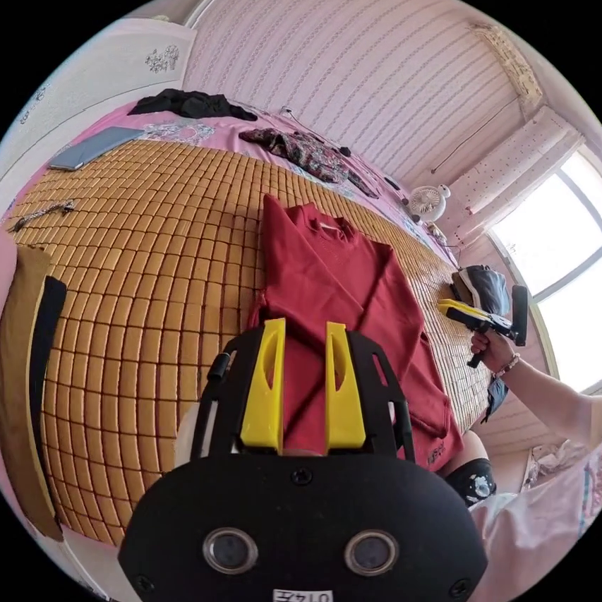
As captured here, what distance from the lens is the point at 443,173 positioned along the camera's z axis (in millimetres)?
1608

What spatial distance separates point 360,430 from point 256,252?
0.343m

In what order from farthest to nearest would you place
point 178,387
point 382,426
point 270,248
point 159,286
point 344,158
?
1. point 344,158
2. point 270,248
3. point 159,286
4. point 178,387
5. point 382,426

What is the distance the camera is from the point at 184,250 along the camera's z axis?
0.952 ft

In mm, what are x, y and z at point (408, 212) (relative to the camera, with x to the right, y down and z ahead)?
(737, -633, 1186)

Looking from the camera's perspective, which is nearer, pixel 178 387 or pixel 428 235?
pixel 178 387

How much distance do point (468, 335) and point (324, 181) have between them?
959 millimetres

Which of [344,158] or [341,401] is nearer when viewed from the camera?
[341,401]

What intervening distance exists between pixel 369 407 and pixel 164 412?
0.748 feet

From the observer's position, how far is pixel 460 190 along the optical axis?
5.085 feet

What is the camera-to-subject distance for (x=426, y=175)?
65.94 inches

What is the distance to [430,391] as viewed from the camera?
1.197 feet

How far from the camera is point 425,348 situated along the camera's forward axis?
1.500 feet

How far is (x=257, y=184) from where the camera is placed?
1.576 feet

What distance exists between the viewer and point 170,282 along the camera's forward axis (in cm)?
25.4

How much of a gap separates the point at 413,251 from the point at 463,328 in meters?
0.433

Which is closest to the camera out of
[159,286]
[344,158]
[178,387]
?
[178,387]

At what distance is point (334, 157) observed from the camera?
2.706ft

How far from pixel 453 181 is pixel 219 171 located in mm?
2552

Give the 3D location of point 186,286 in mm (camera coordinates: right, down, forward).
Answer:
(-166, -23, 263)

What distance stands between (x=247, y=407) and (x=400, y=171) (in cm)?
238.1

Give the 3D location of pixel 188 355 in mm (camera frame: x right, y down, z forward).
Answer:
(-141, 65, 219)
